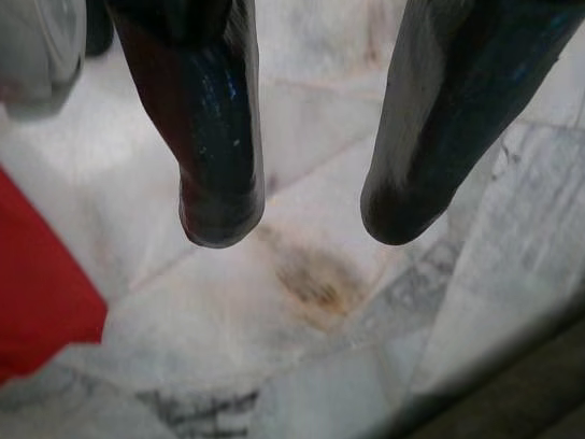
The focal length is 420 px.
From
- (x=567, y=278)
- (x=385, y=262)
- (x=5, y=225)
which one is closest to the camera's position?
(x=5, y=225)

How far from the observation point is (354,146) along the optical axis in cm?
63.1

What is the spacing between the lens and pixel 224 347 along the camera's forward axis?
2.212 feet

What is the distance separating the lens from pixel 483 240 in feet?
2.447

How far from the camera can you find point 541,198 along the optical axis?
75.4 cm

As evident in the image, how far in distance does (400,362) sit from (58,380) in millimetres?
576

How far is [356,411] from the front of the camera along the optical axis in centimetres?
78.7

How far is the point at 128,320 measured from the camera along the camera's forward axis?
0.623 metres

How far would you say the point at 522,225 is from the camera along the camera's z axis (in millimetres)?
759

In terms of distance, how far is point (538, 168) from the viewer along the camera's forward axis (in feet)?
2.405

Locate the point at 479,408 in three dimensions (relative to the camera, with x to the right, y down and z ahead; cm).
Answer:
(31.8, 32.2, 72.0)

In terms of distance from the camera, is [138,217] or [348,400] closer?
[138,217]

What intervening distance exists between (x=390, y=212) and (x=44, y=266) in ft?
1.867

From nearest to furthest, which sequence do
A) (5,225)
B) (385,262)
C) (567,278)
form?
(5,225) → (385,262) → (567,278)

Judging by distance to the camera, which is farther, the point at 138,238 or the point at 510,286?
the point at 510,286

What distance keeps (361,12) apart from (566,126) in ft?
1.353

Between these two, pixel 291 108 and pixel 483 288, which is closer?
pixel 291 108

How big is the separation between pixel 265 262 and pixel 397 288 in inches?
9.41

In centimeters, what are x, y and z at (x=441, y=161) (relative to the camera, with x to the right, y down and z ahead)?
(2.3, -0.9, 6.6)

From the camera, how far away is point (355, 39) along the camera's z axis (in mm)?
586

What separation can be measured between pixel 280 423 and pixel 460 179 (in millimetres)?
776

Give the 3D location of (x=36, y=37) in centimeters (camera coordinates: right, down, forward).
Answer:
(-12.5, -8.9, 20.2)

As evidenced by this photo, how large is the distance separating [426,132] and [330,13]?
570mm
